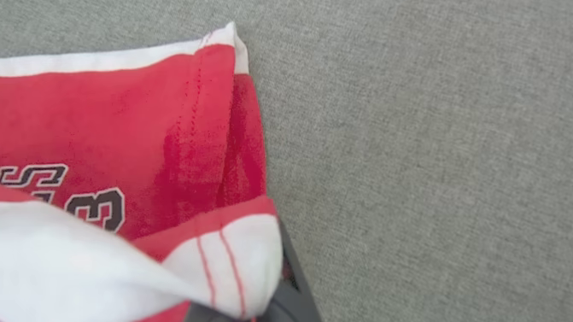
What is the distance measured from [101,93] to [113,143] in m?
0.03

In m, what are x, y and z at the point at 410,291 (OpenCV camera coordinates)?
(0.045, 0.048, 0.158)

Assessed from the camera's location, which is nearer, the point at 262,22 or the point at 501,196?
the point at 501,196

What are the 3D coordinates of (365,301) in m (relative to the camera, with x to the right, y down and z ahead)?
(0.029, 0.053, 0.158)

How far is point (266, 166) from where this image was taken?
169 mm

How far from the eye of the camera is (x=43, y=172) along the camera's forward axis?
0.17m

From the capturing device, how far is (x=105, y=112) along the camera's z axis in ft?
0.57

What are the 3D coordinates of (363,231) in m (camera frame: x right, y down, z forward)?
(0.029, 0.027, 0.163)

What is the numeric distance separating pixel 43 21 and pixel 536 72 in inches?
8.65

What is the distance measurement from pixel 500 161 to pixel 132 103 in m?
0.15

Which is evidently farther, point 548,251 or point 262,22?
point 262,22

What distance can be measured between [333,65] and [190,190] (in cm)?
7.8

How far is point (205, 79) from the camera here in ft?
0.56

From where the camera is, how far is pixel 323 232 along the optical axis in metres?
0.16

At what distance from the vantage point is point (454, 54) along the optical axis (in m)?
0.18

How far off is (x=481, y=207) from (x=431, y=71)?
57 mm

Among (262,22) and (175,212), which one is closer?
(175,212)

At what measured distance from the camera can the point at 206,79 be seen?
171 mm

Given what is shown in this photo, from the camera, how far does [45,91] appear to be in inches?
7.05

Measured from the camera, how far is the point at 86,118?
0.17 m

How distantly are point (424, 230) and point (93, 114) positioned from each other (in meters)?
0.14
